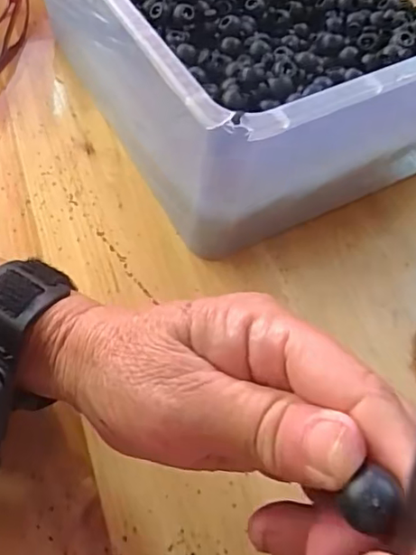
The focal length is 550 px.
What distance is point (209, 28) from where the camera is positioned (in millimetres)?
375

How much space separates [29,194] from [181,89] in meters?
0.176

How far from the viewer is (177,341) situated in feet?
0.615

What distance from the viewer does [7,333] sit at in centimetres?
22.4

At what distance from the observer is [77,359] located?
0.213 meters

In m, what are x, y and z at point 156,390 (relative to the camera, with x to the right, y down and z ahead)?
(-0.018, 0.033, 0.183)

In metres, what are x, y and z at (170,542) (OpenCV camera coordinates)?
(-0.020, 0.113, 0.270)

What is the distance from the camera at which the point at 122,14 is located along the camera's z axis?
0.232 meters

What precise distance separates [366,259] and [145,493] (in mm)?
191

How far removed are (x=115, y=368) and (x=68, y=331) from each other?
0.035 meters

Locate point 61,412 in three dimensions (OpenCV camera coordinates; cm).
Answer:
(-7.6, 6.6, 28.8)

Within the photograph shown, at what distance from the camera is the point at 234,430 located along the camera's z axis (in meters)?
0.176

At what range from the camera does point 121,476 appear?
0.915 ft

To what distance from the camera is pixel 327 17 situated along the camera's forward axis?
0.398 m

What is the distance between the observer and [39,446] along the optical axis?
280 mm
